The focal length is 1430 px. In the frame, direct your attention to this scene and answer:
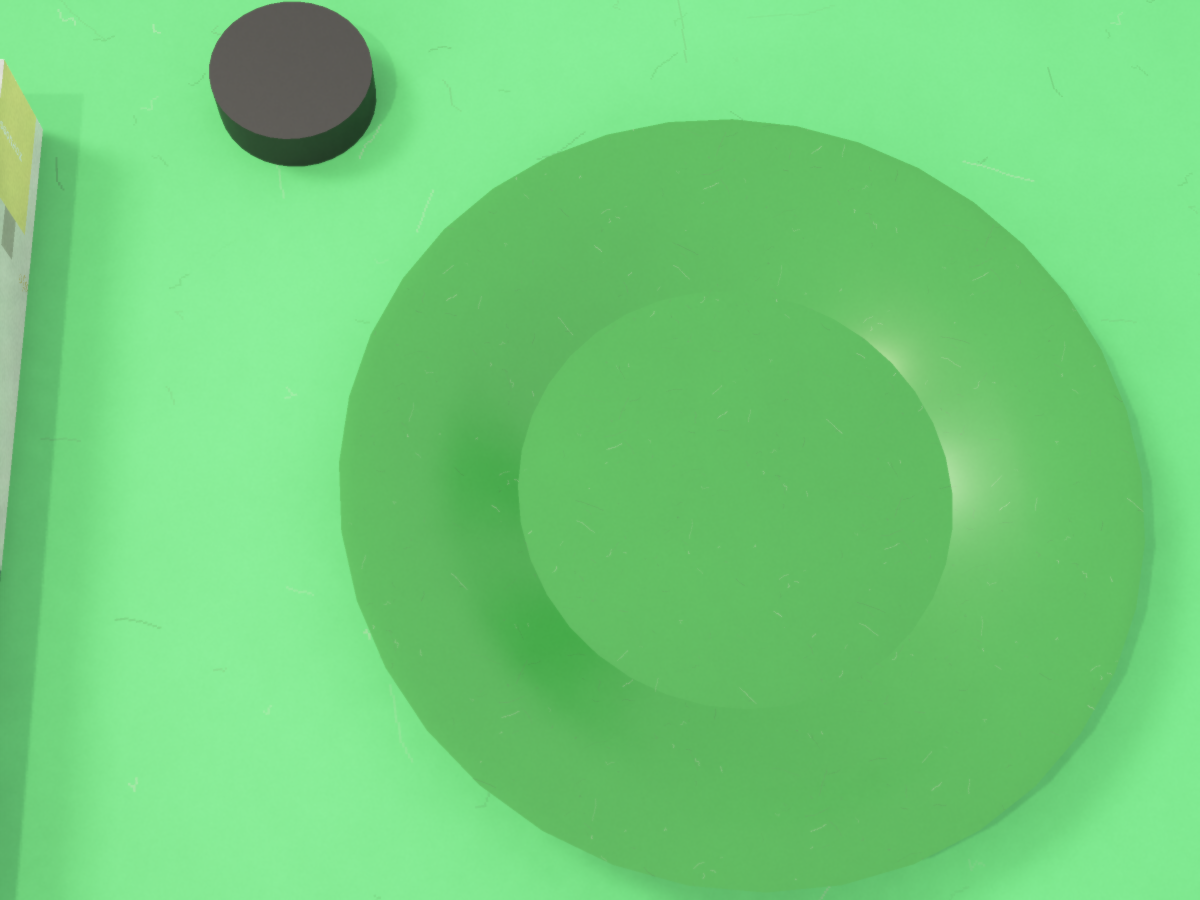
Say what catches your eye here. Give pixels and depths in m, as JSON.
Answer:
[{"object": "cap", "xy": [293, 83], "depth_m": 0.328}]

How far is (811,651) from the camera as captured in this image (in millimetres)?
300

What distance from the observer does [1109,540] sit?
300 mm

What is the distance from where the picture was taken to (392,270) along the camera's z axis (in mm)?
328

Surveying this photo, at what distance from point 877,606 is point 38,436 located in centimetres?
18.4

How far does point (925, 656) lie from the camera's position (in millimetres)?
299

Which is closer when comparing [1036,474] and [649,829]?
[649,829]

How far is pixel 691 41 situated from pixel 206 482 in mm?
159

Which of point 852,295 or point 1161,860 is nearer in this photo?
point 1161,860

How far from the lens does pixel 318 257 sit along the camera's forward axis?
1.075 feet

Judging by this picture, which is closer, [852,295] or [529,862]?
[529,862]

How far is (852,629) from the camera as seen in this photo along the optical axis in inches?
11.90

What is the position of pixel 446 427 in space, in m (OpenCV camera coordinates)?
(-0.033, -0.005, 0.304)

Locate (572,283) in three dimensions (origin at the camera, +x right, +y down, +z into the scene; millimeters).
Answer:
(-6, -37, 319)

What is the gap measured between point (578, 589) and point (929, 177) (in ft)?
0.40

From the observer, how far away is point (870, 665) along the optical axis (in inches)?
11.81

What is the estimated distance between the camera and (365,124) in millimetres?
337

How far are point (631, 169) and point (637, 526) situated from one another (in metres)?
0.08
